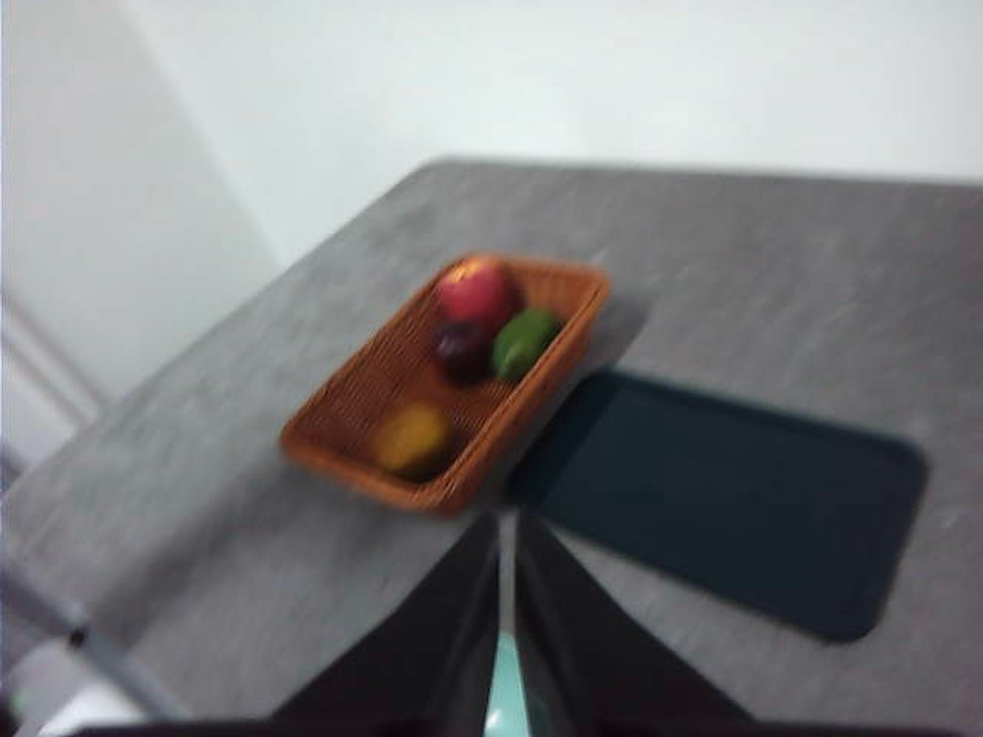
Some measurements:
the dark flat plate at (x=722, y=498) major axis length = 26.6 cm
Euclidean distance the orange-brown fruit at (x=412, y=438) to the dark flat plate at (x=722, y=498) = 23.7 cm
